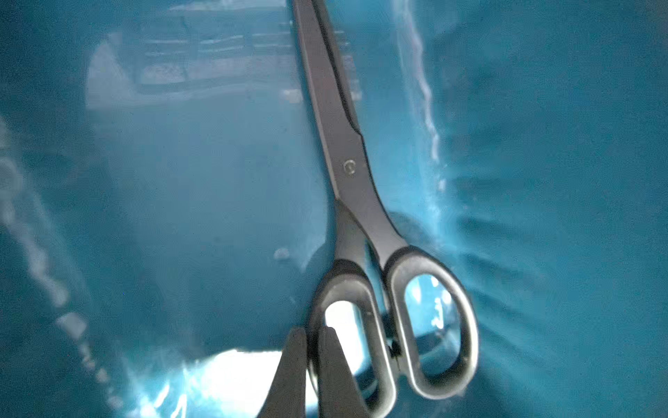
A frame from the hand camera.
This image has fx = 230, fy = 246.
I need the actual distance from the surface at (174, 271) to the surface at (224, 30), not the on-screen one.
8.3cm
Work out how far the surface at (344, 279) is from the surface at (293, 209).
3.2cm
So is the surface at (174, 271) further from the camera than 13cm, would you say?
No
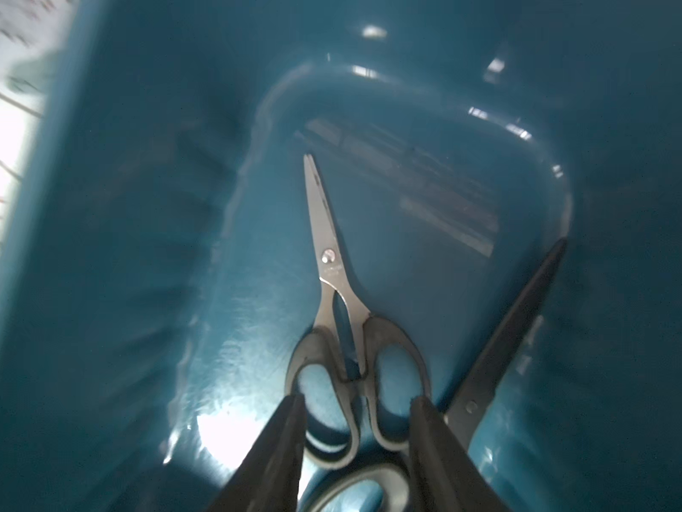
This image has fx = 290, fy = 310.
I need the actual distance from the surface at (461, 470) to the surface at (316, 426), not the on-screen one.
7.8cm
Work out how far the surface at (414, 342) is from the surface at (369, 420).
3.8cm
So is the surface at (217, 278) further from the camera than 8.6cm, would you say?
Yes
